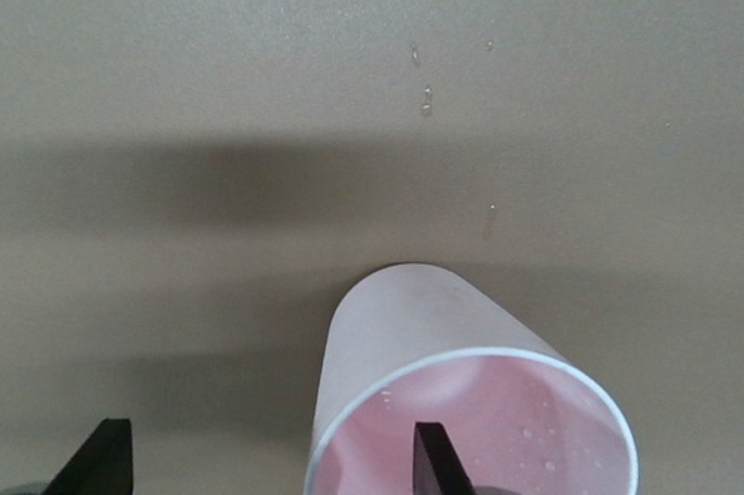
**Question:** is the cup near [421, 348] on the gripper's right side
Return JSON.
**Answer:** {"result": true}

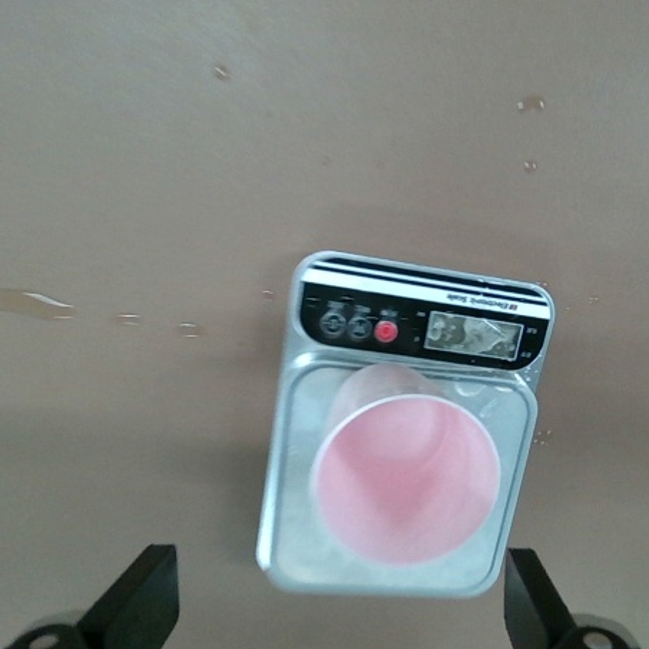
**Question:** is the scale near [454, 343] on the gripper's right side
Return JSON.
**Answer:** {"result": true}

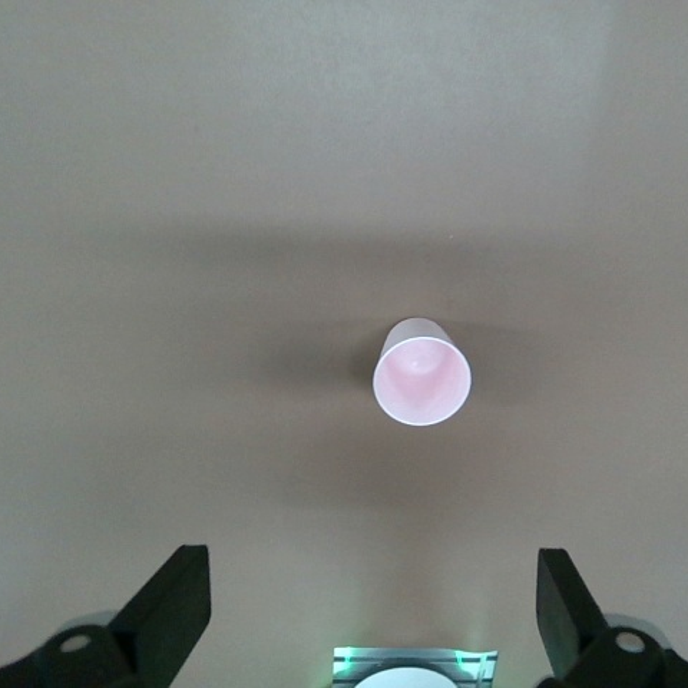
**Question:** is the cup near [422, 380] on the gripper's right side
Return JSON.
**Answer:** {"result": true}

